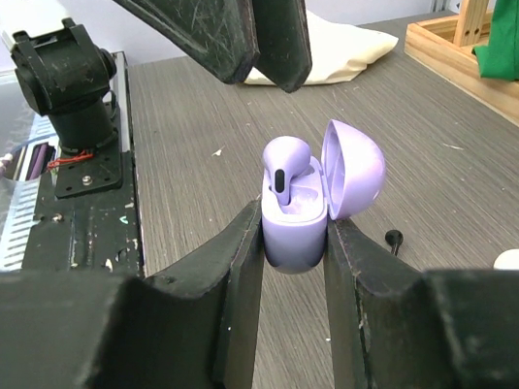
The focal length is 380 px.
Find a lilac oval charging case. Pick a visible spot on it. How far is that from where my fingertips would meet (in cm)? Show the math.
Where the fingertips would meet: at (293, 210), depth: about 14.9 cm
Lilac oval charging case: at (340, 186), depth: about 11.6 cm
Ahead = object depth - fingertip depth = 11.6 - 14.9 = -3.3 cm
Right of the fingertips: about 1.4 cm
Down from the fingertips: about -1.1 cm
Straight-line distance = sqrt(ahead^2 + right^2 + down^2) = sqrt((-3.3)^2 + 1.4^2 + (-1.1)^2) = 3.7 cm
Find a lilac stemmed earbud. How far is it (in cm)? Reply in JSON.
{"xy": [286, 152], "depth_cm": 12.7}
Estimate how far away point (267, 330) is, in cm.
29.8
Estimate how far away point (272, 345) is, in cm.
28.9
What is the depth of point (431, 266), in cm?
34.0
